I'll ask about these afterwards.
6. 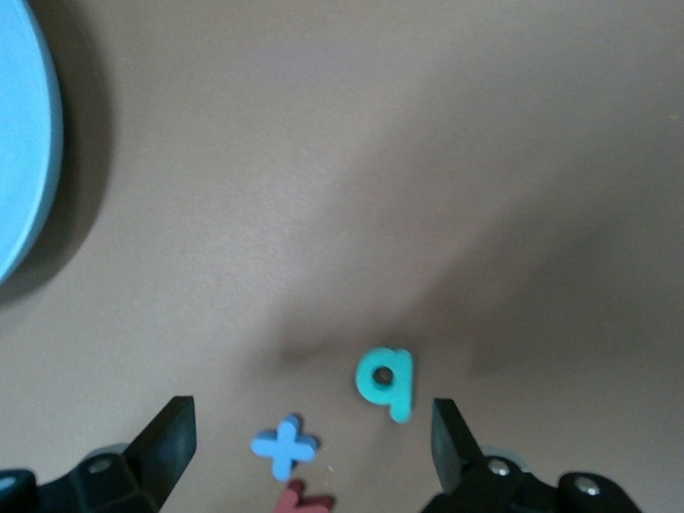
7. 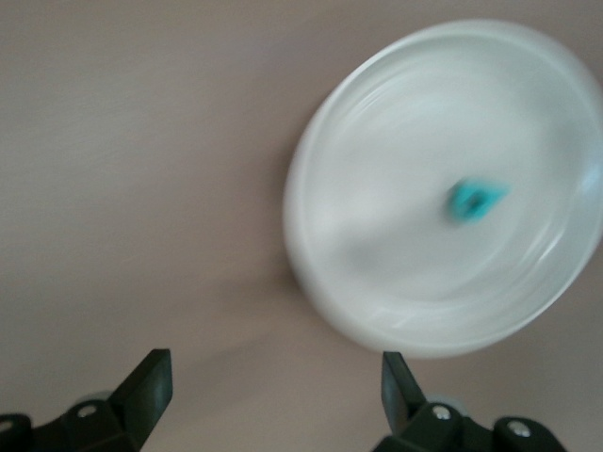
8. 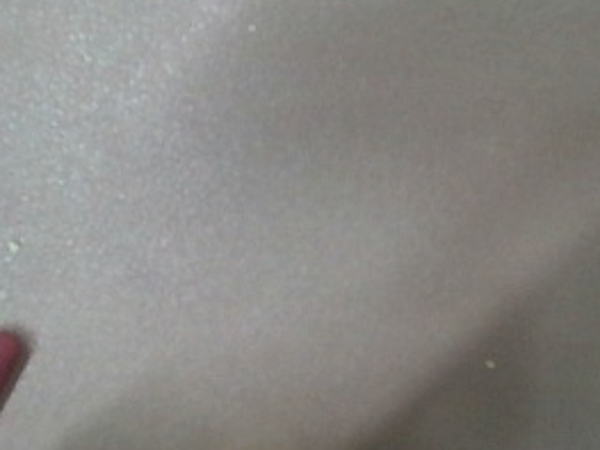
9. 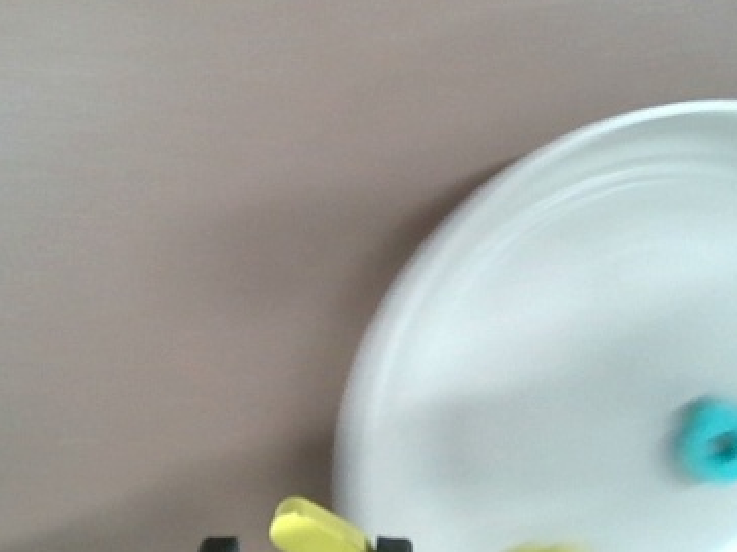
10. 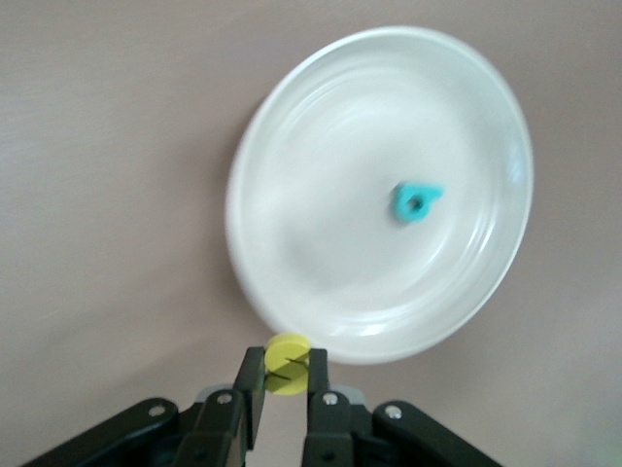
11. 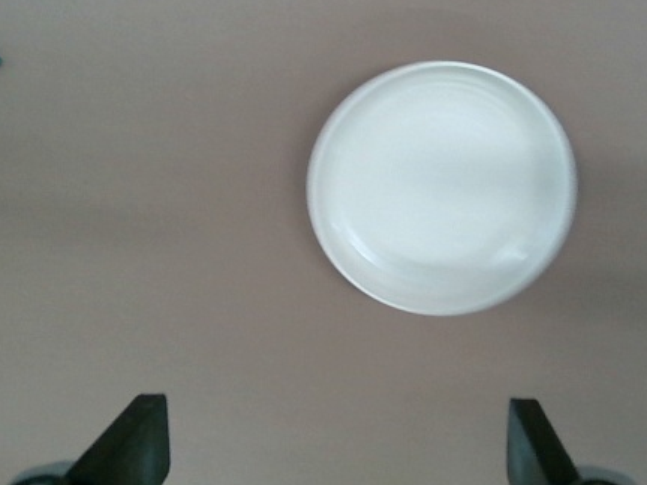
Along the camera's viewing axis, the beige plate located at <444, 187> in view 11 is 447 mm out.
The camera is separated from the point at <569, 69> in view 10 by 266 mm.
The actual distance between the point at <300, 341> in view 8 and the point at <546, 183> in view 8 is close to 47 mm.
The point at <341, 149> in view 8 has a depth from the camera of 140 mm.
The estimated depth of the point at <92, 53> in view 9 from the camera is 211 mm.
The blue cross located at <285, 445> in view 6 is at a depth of 191 mm.
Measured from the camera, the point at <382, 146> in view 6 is 181 mm away.
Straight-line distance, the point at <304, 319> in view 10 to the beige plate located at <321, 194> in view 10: 80 mm.
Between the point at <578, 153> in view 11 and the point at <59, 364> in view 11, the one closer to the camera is the point at <578, 153> in view 11.
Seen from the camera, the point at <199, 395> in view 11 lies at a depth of 548 mm.
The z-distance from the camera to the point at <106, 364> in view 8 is 150 mm.
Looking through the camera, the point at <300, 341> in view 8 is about 146 mm away.
